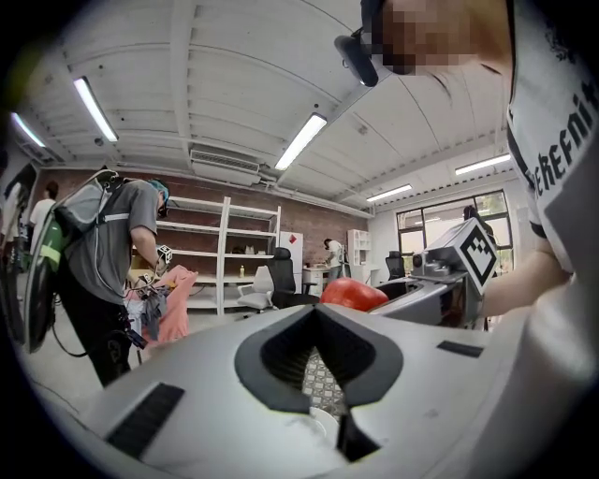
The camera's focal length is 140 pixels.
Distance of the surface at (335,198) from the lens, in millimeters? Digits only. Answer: 3942
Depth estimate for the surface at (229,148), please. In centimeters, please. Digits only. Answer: 184.4
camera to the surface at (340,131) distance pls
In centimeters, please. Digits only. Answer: 171.6
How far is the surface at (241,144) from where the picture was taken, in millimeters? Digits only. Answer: 1960
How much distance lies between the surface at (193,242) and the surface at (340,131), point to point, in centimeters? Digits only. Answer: 306.9
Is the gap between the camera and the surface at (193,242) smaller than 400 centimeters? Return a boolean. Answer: true
